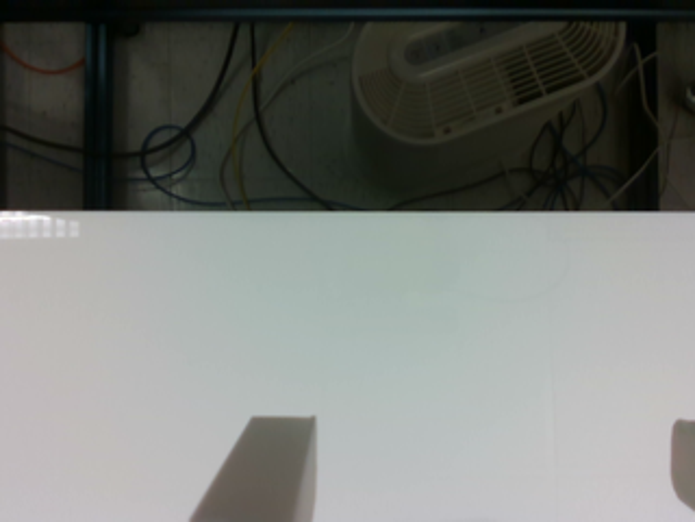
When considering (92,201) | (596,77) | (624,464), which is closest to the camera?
(624,464)

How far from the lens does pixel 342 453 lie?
44.2cm

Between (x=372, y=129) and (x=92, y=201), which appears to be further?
(x=92, y=201)

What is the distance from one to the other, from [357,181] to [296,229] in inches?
38.22

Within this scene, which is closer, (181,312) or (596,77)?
(181,312)

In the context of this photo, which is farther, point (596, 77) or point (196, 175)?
point (196, 175)

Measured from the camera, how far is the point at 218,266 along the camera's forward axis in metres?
0.45

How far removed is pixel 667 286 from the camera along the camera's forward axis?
0.45 m

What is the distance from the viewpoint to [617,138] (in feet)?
4.57

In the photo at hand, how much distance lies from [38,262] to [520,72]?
75.3cm

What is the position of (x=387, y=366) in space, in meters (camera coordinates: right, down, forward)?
(0.026, 0.071, 0.445)

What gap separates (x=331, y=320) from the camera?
446mm

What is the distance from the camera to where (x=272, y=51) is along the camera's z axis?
1416mm

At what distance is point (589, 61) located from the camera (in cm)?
97.9

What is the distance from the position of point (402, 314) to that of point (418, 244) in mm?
48

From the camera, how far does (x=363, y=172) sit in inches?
55.40

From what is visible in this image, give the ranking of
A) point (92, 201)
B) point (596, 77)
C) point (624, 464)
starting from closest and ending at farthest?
point (624, 464) → point (596, 77) → point (92, 201)

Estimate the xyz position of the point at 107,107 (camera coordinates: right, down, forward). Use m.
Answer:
(-0.509, -0.320, 1.415)

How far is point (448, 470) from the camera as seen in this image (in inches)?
17.39

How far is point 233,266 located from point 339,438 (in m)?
0.13

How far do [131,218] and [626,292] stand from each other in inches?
13.16

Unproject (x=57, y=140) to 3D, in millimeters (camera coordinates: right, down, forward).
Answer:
(-619, -254, 1429)

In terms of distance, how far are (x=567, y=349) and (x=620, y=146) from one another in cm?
107.5
